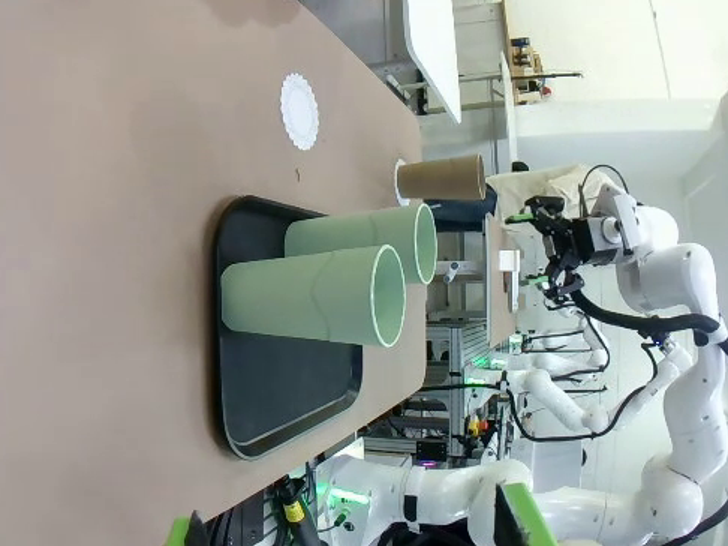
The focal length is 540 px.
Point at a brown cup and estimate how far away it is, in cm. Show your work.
Location: (457, 177)
Endpoints: (396, 177), (484, 177)
Apparent size = 484 − 396 = 88 px
Physical size ≈ 16.6 cm
Distance from the camera = focal length × physical size / apparent size = 540 × 16.6 / 88 = 101.9 cm
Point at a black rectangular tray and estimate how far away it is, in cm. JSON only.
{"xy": [283, 384], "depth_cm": 61.9}
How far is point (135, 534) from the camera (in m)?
0.39
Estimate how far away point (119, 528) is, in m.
0.37
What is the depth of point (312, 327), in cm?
45.6
